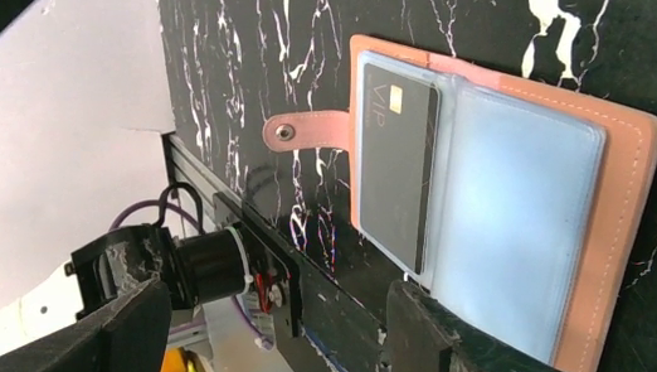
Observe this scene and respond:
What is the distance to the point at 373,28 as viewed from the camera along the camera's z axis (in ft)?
0.861

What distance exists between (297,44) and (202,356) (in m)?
0.650

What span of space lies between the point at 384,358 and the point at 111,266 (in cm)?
24.2

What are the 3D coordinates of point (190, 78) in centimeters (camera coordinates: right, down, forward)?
(-14.7, -11.3, 58.4)

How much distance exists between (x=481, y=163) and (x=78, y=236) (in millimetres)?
661

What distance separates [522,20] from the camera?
18.5 centimetres

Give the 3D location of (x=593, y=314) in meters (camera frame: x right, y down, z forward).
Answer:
(0.082, 0.040, 0.169)

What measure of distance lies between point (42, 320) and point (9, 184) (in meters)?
0.310

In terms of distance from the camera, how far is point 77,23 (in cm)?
64.9

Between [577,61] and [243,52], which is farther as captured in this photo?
[243,52]

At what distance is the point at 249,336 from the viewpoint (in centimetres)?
58.4

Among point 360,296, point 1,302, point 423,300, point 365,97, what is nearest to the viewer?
point 423,300

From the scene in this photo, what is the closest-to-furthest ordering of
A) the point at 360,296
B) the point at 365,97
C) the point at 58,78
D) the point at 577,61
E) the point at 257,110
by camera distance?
the point at 577,61
the point at 365,97
the point at 360,296
the point at 257,110
the point at 58,78

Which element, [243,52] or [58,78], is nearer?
[243,52]

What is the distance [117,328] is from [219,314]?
0.630 meters

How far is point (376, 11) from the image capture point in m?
0.257

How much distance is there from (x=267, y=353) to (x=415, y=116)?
37.9 cm

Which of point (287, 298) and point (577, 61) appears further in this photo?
point (287, 298)

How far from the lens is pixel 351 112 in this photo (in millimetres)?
280

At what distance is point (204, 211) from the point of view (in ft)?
2.169

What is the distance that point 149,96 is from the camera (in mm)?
716

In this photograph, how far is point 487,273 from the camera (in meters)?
0.209

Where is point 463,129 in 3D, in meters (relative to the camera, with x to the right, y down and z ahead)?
(0.049, -0.020, 0.204)
